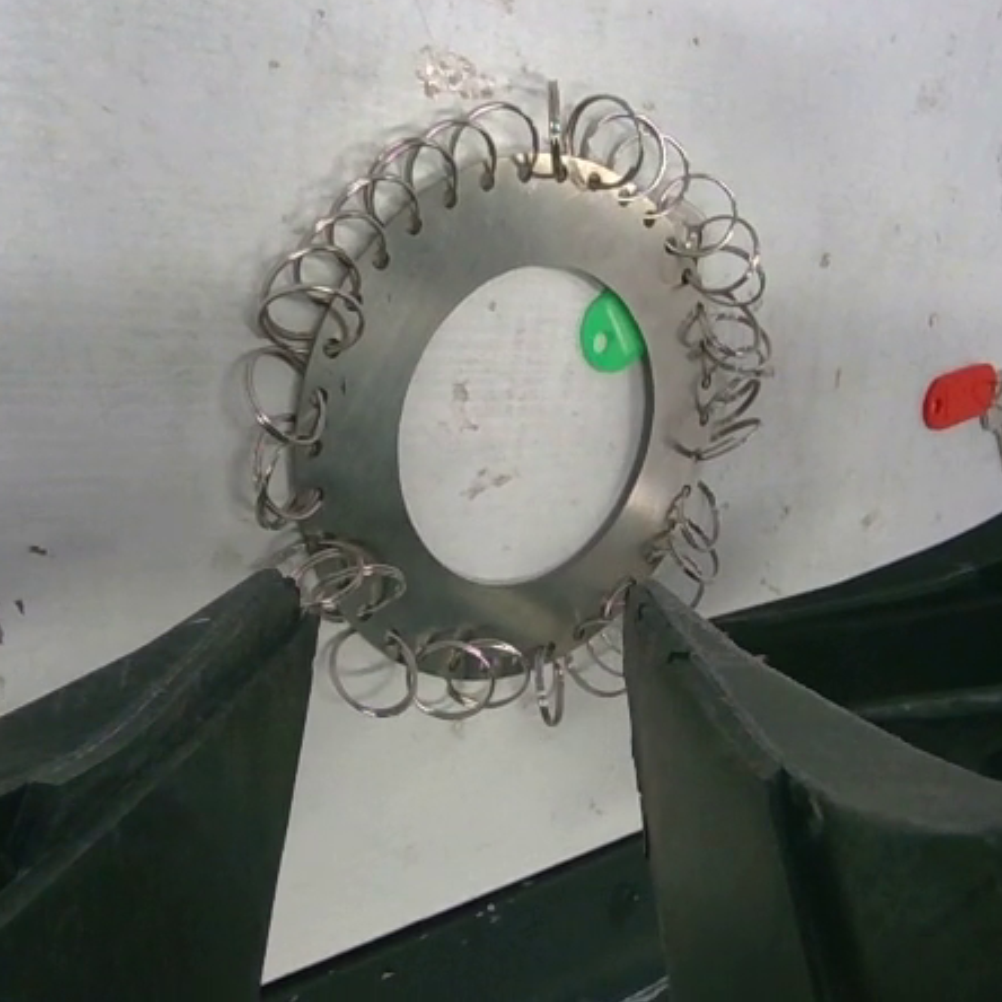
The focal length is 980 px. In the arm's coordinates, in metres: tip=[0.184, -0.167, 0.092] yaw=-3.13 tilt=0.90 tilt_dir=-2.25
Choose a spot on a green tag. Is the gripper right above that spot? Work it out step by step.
Green tag: pixel (608, 328)
Spot straight below the gripper: (229, 486)
Error right in the picture ~ 0.111 m
Error up in the picture ~ 0.030 m
Picture right, in the arm's axes = (cos(yaw), sin(yaw)) = (cos(-3.13), sin(-3.13)) = (-1.000, -0.012)
Picture up, in the arm's axes = (-sin(yaw), cos(yaw)) = (0.012, -1.000)
Move = error right * picture right + error up * picture up = 0.111 * (-1.000, -0.012) + 0.030 * (0.012, -1.000) = (-0.111, -0.031) m
New position = tip + move = (0.184, -0.167) + (-0.111, -0.031) = (0.073, -0.198) m
Distance to move = sqrt((-0.111)**2 + (-0.031)**2) = 0.115 m
Lined up (within 0.02 m)? 0.115 >= 0.02, so no
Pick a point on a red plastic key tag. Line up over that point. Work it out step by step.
Red plastic key tag: pixel (960, 391)
Spot straight below the gripper: (229, 486)
Error right in the picture ~ 0.310 m
Error up in the picture ~ -0.005 m (measured in the arm's xy plane; from this camera angle, the point appears above the landing spot)
Picture right, in the arm's axes = (cos(yaw), sin(yaw)) = (cos(-3.13), sin(-3.13)) = (-1.000, -0.012)
Picture up, in the arm's axes = (-sin(yaw), cos(yaw)) = (0.012, -1.000)
Move = error right * picture right + error up * picture up = 0.310 * (-1.000, -0.012) + (-0.005) * (0.012, -1.000) = (-0.310, 0.001) m
New position = tip + move = (0.184, -0.167) + (-0.310, 0.001) = (-0.126, -0.166) m
Distance to move = sqrt((-0.310)**2 + 0.001**2) = 0.310 m
Lined up already (within 0.02 m)? 0.310 >= 0.02, so no
